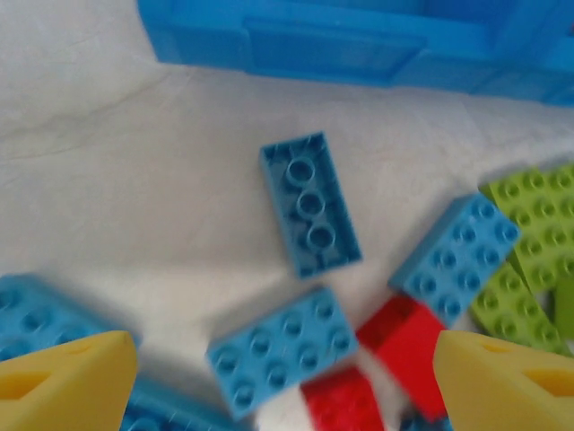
Of the two objects the red lego at (401, 332) and the green brick at (543, 255), the closer one to the fingertips is the red lego.
On the horizontal axis of the image, the gripper is positioned relative to the blue brick at (319, 238) on the left.
In this shot, the vertical image direction of the red lego at (401, 332) with respect to the blue brick at (319, 238) is down.
